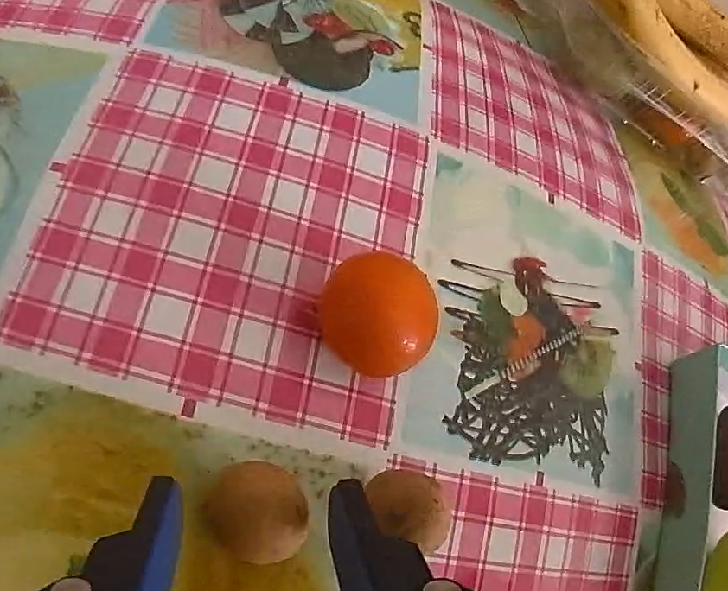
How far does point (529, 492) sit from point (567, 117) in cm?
19.0

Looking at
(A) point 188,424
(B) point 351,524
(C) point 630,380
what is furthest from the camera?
(C) point 630,380

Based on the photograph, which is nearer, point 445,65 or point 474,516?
point 474,516

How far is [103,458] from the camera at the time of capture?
0.397 feet

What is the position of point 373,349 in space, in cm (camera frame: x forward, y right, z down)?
(14.2, 0.3, 1.4)

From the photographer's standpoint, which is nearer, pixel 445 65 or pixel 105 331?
pixel 105 331

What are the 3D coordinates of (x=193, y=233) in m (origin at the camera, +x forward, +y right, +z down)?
(0.156, -0.051, -0.020)

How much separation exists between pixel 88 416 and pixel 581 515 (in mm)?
171

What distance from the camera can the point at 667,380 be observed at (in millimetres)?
223

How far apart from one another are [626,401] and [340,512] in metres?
0.155

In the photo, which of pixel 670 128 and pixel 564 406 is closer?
pixel 564 406

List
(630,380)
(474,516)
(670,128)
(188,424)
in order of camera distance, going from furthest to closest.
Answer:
(670,128) → (630,380) → (474,516) → (188,424)

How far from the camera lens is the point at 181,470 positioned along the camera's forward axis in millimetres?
128

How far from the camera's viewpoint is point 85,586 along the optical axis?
6.4 centimetres

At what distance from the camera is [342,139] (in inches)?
7.51

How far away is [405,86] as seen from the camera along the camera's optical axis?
21.5 centimetres

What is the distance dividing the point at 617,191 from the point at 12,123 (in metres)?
0.267

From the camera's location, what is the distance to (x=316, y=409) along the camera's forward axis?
0.150 metres

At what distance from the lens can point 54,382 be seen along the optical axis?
12.2 centimetres

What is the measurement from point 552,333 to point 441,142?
86 mm

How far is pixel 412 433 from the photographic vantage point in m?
0.160

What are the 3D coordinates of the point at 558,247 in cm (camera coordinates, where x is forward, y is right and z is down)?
(21.5, 8.3, -2.1)
